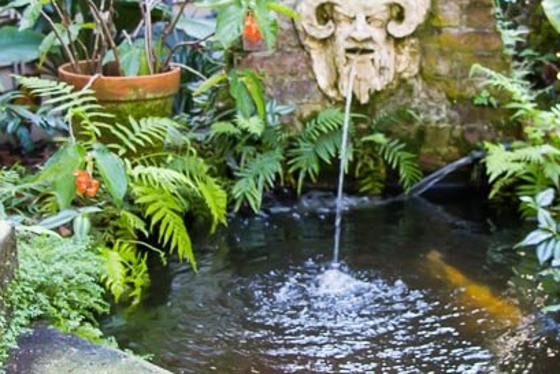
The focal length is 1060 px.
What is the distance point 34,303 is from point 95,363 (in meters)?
0.41

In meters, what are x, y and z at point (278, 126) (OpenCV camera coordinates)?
(-0.01, -0.26, 4.68)

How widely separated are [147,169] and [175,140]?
1.42ft

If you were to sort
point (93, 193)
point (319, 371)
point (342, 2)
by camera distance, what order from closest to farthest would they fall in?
point (319, 371), point (93, 193), point (342, 2)

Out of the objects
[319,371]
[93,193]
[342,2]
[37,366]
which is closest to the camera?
[37,366]

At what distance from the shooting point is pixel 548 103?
5.25m

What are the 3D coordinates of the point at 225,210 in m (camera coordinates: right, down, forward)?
(-0.22, 0.09, 4.28)

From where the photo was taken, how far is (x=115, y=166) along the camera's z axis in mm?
3706

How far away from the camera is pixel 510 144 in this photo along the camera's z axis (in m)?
4.82

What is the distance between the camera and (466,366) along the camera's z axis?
310 centimetres

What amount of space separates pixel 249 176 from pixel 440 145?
3.21 ft

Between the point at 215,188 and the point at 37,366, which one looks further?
the point at 215,188

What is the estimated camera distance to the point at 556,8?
4.92 m

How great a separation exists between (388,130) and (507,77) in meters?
0.60

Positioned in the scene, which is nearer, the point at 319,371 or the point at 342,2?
the point at 319,371

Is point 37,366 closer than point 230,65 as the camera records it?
Yes

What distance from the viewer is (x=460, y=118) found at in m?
4.89

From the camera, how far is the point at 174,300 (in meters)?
3.65

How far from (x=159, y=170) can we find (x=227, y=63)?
1.18 meters

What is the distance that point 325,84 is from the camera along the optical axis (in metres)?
4.83

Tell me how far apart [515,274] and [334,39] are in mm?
1472

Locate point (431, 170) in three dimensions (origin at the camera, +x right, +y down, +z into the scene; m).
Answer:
(0.71, -0.08, 4.93)

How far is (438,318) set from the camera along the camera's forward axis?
11.3 feet
